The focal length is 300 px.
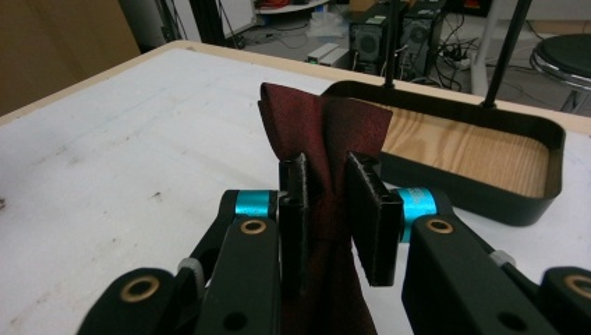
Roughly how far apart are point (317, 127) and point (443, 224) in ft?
0.19

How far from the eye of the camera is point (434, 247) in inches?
2.40

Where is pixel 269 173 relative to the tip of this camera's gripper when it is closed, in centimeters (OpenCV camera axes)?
(-3.2, 0.0, 15.9)

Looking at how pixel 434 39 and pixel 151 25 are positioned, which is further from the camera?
pixel 151 25

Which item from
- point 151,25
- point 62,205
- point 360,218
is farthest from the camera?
point 151,25

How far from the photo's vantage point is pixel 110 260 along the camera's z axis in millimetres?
220

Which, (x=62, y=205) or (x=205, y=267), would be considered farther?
(x=62, y=205)

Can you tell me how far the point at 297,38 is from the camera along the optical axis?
7.489 ft

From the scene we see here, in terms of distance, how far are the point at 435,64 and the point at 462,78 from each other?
0.598 ft

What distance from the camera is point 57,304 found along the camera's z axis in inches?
7.79

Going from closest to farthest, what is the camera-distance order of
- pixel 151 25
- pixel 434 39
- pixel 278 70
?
pixel 278 70 → pixel 434 39 → pixel 151 25

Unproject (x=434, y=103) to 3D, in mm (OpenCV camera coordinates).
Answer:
(130, -59, 283)

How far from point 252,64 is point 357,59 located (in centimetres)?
117.1

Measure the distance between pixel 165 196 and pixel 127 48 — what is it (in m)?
1.79

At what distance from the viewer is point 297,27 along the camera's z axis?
2.48 m

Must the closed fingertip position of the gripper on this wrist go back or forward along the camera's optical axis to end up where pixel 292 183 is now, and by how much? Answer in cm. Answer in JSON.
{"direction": "back", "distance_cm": 2.7}

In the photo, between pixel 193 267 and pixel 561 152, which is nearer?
pixel 193 267

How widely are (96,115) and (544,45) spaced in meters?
1.12

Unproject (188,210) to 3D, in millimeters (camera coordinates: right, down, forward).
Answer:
(-88, 35, 249)

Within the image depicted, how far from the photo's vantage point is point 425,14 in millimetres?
1448

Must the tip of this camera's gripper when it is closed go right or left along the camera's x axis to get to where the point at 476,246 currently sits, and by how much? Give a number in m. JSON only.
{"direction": "right", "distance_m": 0.028}

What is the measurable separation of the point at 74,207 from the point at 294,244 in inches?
10.73

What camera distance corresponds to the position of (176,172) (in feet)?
0.94

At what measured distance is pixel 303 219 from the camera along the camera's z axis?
0.08 m

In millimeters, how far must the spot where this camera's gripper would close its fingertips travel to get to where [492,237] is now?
156

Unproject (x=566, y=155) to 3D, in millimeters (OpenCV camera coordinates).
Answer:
(223, -9, 247)

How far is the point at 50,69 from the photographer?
145.9 centimetres
